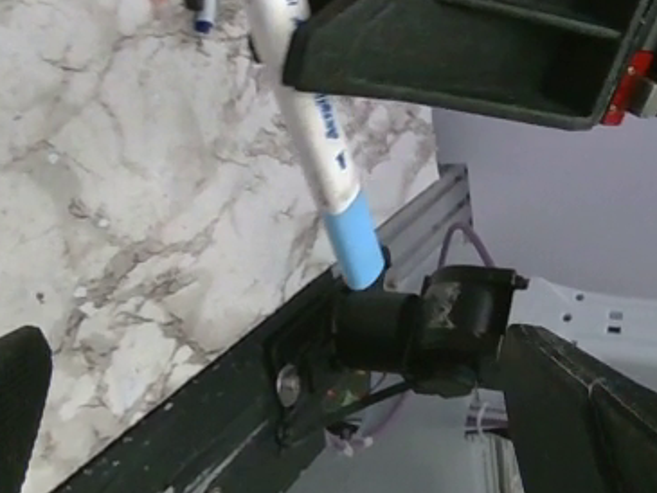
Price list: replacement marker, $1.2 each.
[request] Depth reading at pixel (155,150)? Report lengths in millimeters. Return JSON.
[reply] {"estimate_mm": 432}
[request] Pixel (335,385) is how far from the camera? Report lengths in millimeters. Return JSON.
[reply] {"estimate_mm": 609}
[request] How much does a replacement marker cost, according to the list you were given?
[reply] $1.2 each
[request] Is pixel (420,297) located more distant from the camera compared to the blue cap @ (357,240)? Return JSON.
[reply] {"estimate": true}
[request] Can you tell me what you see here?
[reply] I see a white marker with a light blue end above a marble-patterned surface, with black mechanical parts and a metal rail beside it.
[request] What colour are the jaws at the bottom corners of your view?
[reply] Black
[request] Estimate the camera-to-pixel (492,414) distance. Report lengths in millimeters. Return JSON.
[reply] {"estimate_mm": 901}
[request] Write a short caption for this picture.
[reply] A white and blue marker beside black robot hardware at the edge of a marbled tabletop.
